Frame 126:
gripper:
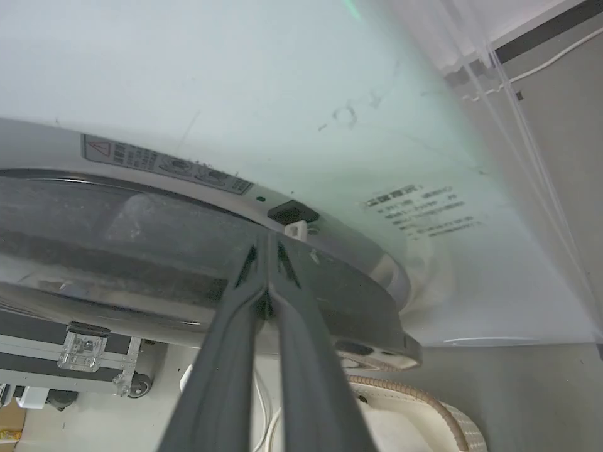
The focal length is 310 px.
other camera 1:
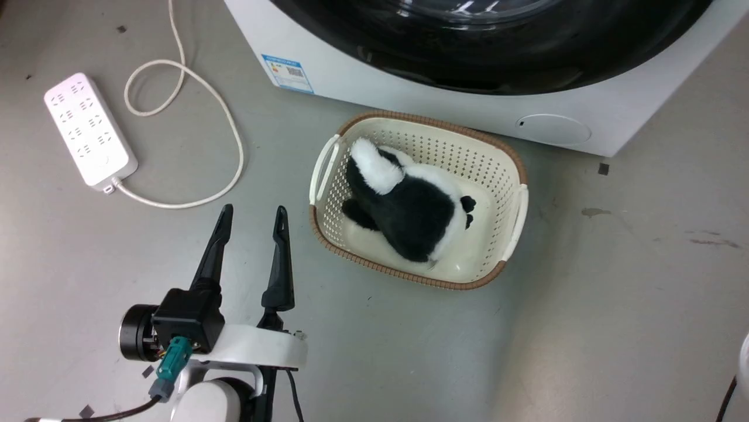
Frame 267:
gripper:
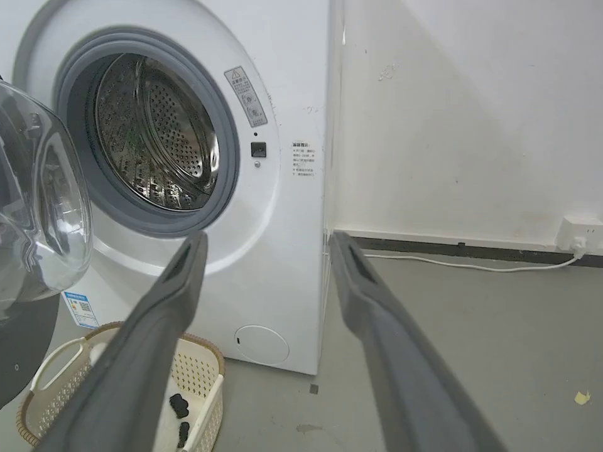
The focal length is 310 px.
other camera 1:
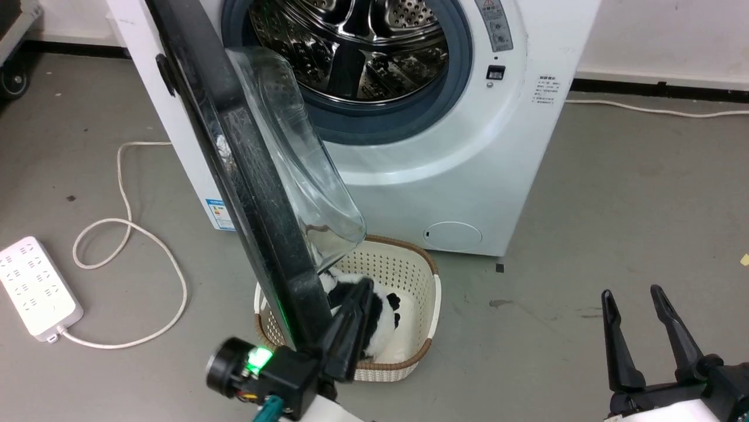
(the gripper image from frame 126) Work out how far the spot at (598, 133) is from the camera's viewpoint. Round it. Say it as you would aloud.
Fifty-two centimetres
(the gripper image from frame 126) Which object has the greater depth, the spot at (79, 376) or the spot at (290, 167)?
The spot at (79, 376)
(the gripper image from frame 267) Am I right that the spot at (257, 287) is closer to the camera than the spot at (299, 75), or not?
No
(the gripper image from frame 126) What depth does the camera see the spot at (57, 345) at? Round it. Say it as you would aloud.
Seventy-seven centimetres
